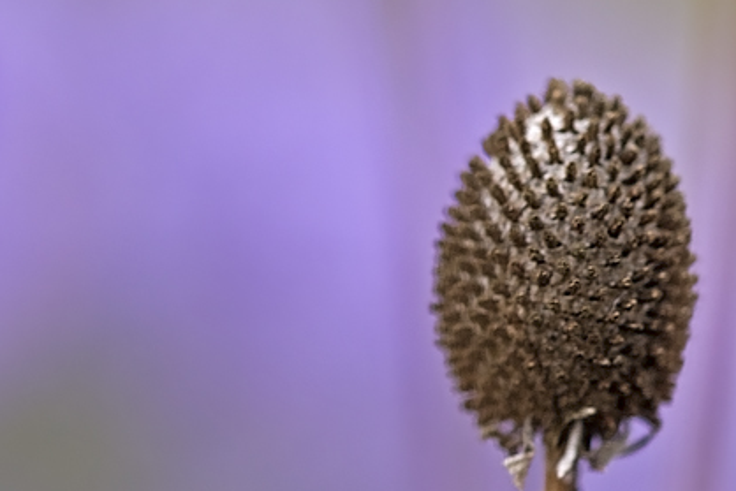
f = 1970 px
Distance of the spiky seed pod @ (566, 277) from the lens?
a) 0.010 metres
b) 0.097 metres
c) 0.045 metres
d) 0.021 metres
b
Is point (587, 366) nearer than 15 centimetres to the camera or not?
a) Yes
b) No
a
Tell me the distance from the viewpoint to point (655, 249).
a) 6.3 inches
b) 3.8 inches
b
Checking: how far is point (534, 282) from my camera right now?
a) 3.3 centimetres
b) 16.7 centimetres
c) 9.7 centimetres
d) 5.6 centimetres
c
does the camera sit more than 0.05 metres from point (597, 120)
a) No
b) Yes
b
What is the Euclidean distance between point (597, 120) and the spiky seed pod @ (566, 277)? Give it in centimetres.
0.8 centimetres.
